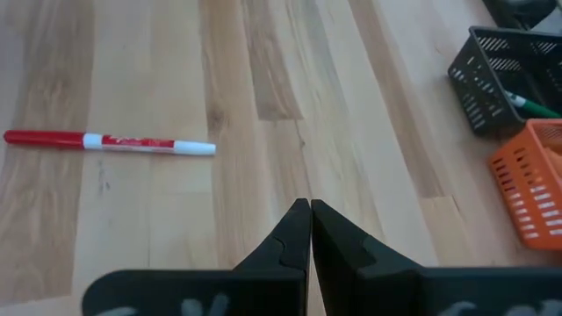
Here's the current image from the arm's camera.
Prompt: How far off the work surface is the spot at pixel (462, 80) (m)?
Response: Roughly 0.018 m.

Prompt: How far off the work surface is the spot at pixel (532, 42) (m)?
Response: Roughly 0.044 m.

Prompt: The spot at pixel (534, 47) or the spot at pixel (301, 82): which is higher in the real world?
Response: The spot at pixel (534, 47).

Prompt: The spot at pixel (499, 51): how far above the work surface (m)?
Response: Roughly 0.031 m.

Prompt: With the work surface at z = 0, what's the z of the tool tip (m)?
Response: Roughly 0.108 m.

